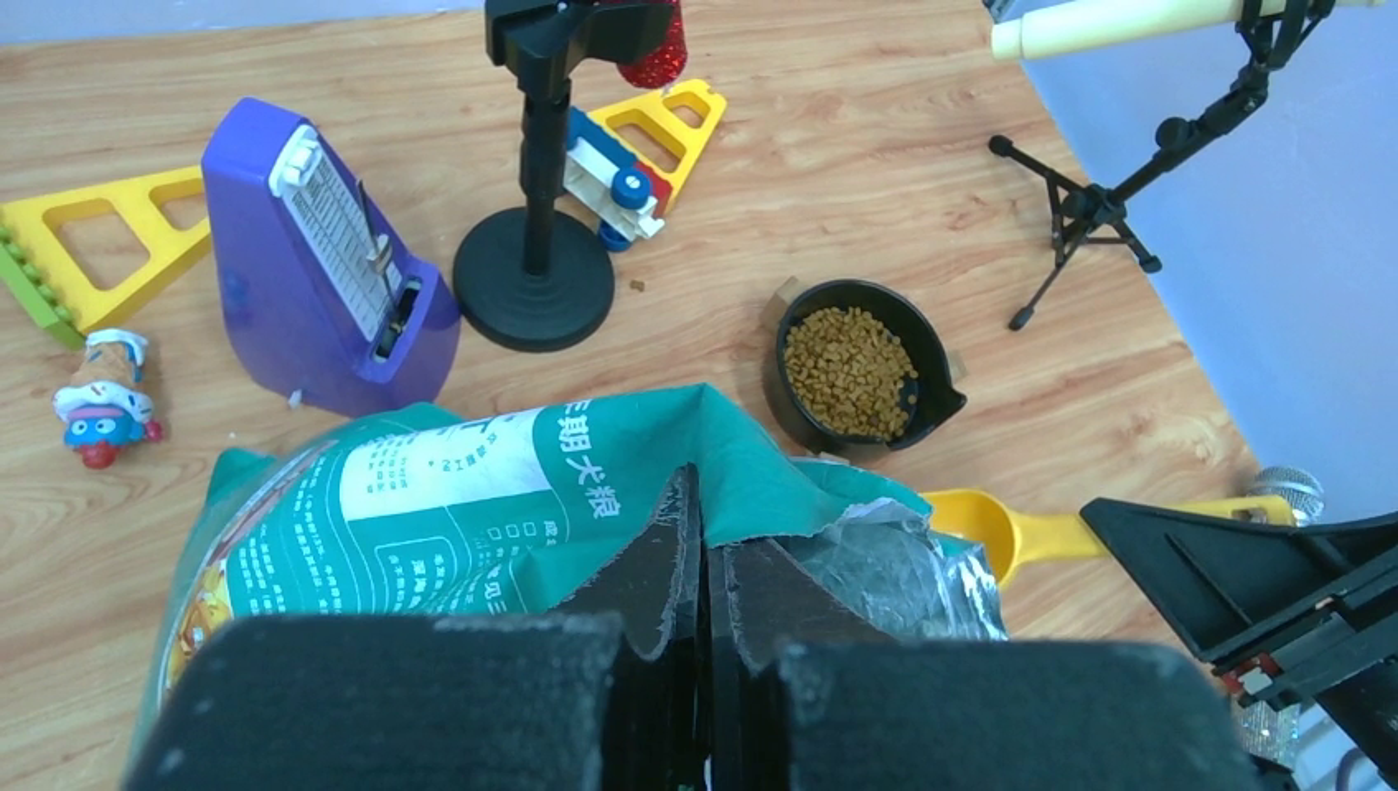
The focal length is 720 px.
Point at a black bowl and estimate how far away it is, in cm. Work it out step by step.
Position in the image: (846, 295)
Opposite edges: (811, 287), (893, 449)
Apparent size = √((893 − 811)² + (449 − 287)²) = 182 px
Physical size ≈ 12.5 cm
Distance = focal length × physical size ÷ apparent size = 720 × 12.5 ÷ 182 = 49.5 cm
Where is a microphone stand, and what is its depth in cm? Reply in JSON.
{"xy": [1090, 205], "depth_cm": 58.7}
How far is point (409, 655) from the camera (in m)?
0.033
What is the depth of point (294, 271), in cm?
31.2
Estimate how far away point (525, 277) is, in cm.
48.1
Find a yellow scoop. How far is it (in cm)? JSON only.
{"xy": [1021, 536], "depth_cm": 35.5}
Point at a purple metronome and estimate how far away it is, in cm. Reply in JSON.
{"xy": [342, 313], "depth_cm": 35.1}
